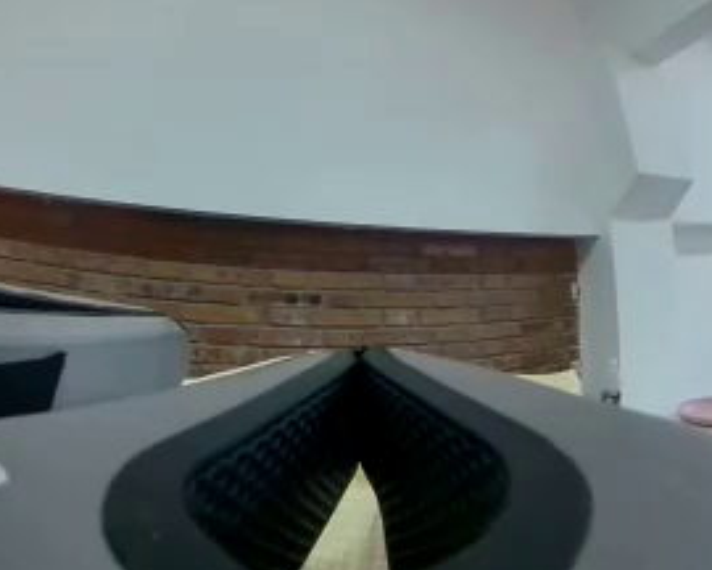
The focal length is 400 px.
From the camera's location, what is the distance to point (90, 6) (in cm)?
90.5

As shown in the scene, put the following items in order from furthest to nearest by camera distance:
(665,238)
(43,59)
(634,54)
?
(665,238)
(634,54)
(43,59)

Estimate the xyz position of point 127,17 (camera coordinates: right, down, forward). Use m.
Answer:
(-0.728, -0.778, 0.941)

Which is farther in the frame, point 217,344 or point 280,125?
point 217,344

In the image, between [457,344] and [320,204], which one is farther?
[457,344]

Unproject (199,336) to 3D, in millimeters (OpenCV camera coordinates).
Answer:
(-462, 167, 1187)

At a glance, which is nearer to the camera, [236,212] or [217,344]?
[236,212]

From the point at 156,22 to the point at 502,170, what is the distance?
125.6 cm

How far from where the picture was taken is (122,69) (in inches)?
37.55

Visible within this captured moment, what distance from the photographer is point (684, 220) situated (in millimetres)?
1671

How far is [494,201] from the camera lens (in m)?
1.29

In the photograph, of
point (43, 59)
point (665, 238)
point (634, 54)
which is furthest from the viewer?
point (665, 238)

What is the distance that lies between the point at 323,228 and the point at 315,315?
275 mm

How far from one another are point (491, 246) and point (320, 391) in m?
1.44

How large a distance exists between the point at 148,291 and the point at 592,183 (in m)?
1.63

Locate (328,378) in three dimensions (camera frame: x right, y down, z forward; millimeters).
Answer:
(-7, 26, 113)

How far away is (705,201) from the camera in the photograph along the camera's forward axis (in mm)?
1735

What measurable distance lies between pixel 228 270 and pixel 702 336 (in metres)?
2.37

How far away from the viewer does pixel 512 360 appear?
4.865ft

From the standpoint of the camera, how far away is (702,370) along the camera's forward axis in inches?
72.24

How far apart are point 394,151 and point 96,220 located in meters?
0.95

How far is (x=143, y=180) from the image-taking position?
3.269ft

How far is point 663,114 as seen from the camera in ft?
4.20
